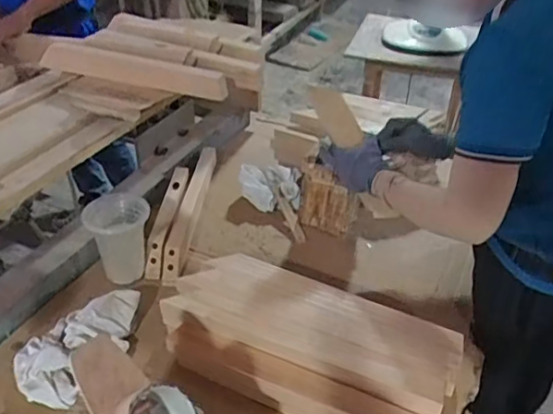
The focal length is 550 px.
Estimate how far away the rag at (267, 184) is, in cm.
127.7
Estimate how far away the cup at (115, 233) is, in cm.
102.5
